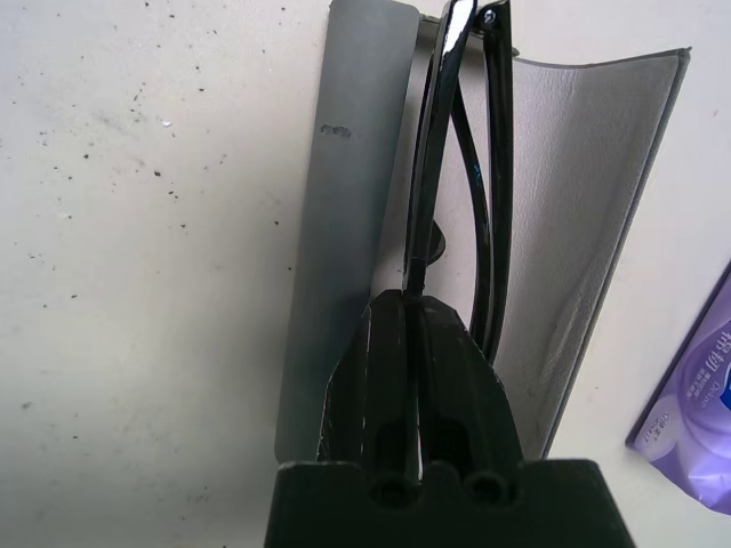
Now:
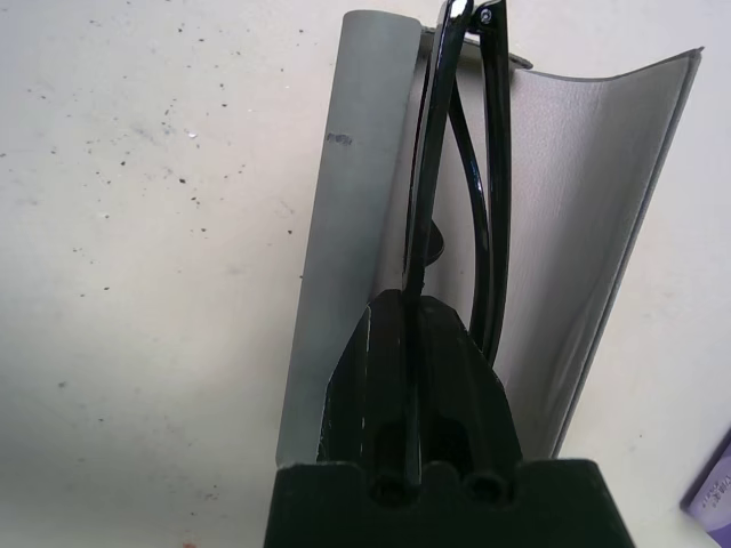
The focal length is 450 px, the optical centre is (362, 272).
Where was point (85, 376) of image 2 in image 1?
[53, 393]
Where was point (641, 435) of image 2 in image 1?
[597, 388]
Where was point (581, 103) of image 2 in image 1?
[555, 88]
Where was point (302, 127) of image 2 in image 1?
[286, 113]
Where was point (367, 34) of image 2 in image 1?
[363, 21]
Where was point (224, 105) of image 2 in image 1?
[201, 90]
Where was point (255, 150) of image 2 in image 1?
[236, 138]
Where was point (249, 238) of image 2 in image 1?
[233, 231]
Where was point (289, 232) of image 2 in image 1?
[276, 223]
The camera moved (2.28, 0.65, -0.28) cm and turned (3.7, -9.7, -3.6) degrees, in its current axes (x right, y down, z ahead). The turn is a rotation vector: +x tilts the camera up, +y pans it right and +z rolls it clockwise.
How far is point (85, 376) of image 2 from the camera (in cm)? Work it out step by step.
Match in image 1: (53, 393)
Lens distortion: too large to triangulate
Estimated depth ≈ 16.6 cm
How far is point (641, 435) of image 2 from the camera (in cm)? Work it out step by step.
Match in image 1: (597, 388)
Lens distortion: small
Without the rotation = (597, 388) rotated by (-3.7, 9.7, 3.6) degrees = (701, 454)
Disparity in x = 701 − 641 = 60 px
Pixels from centre = 701 − 362 = 339 px
Depth = (focal length × move right − pixels from centre × move ahead) / disparity = (450 × 2.28 − 339 × (-0.28)) / 60 = (1026 − (-94.92)) / 60 = 1120.92 / 60 = 18.7 cm
